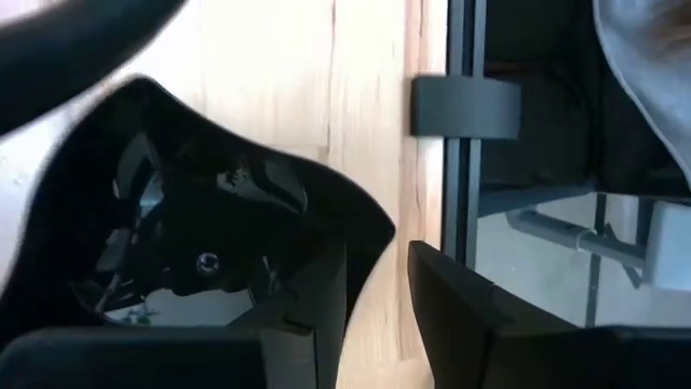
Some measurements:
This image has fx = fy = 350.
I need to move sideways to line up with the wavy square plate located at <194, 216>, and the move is 6.3 centimetres left.
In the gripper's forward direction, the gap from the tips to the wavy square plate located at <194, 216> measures 1.4 centimetres.
